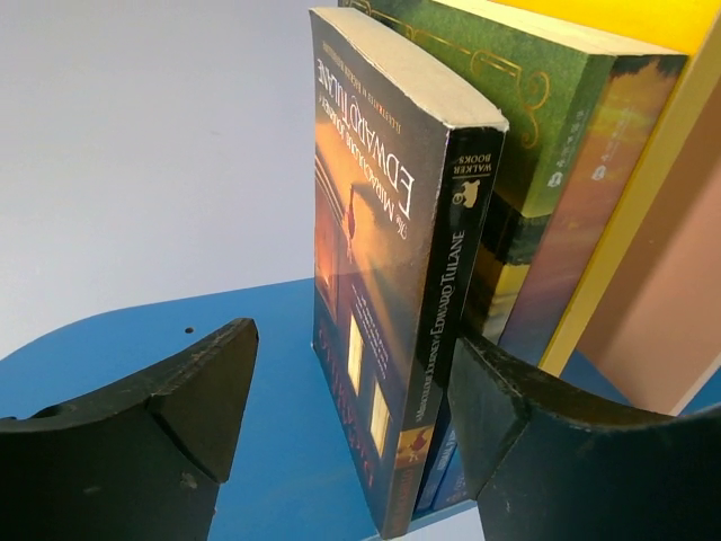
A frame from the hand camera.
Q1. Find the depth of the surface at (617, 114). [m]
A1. 0.101

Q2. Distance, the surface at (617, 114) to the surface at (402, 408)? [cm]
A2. 10.2

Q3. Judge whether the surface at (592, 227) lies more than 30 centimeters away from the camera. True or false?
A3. False

